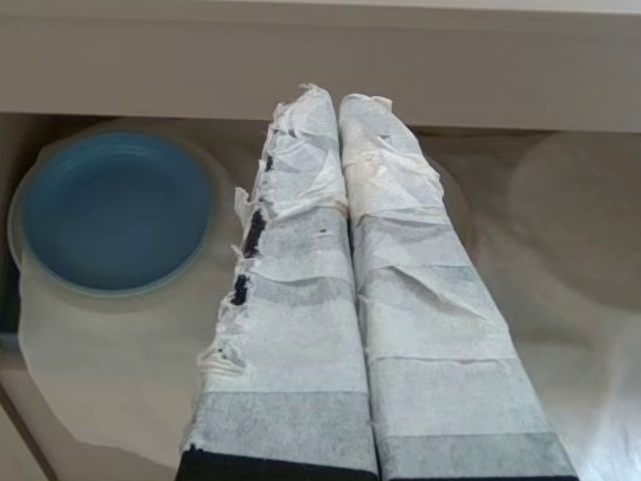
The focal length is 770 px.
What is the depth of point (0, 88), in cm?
46.1
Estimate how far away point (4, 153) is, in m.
0.804
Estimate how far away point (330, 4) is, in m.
0.408
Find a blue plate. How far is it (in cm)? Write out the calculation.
Location: (120, 191)
Edge pixels: (21, 213), (210, 213)
Size in the image = 210 − 21 = 189 px
True size ≈ 19.6 cm
Depth = focal length × true size / size in the image = 770 × 19.6 / 189 = 79.9 cm
